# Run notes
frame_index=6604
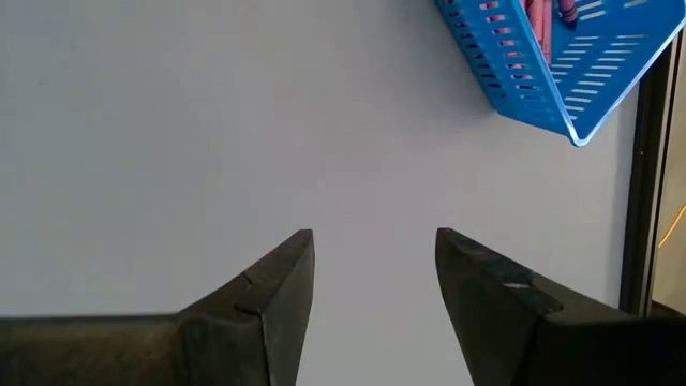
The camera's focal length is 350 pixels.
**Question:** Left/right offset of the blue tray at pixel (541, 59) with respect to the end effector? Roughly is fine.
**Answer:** Right 3 inches.

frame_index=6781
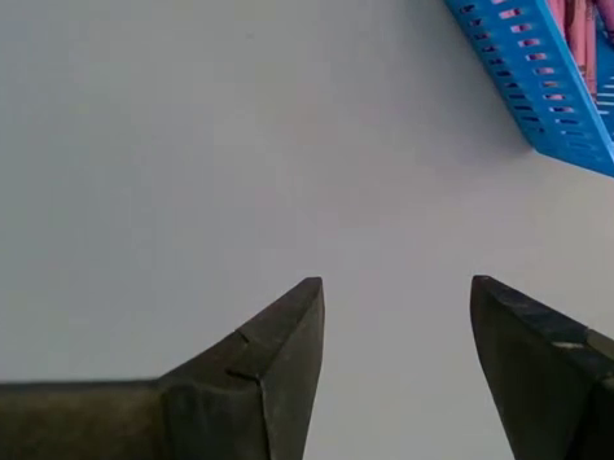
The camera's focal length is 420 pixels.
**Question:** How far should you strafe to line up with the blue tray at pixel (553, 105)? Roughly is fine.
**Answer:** Right 3 inches.

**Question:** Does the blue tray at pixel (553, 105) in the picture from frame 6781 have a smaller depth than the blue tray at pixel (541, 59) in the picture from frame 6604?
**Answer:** No.

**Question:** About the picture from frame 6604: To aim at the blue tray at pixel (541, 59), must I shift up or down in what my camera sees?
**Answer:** Up.

